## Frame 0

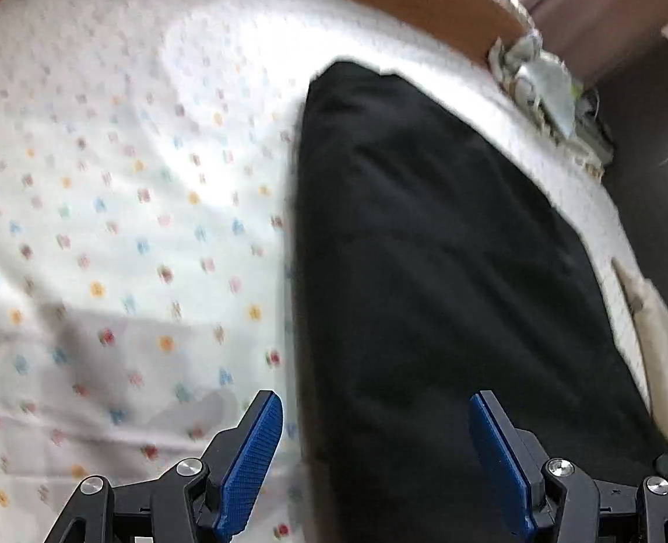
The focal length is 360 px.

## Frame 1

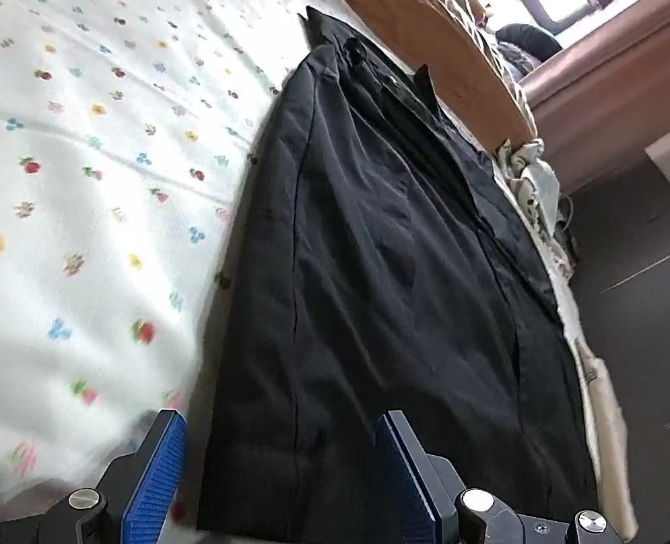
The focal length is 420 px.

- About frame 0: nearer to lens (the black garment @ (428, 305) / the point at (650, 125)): The black garment @ (428, 305)
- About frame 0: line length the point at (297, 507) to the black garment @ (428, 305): 11 cm
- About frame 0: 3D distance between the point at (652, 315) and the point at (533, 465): 54 cm
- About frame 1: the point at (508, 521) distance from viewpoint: 7 cm
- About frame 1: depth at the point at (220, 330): 14 cm
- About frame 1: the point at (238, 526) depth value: 10 cm
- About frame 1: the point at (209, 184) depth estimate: 17 cm
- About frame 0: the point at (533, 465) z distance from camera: 6 cm
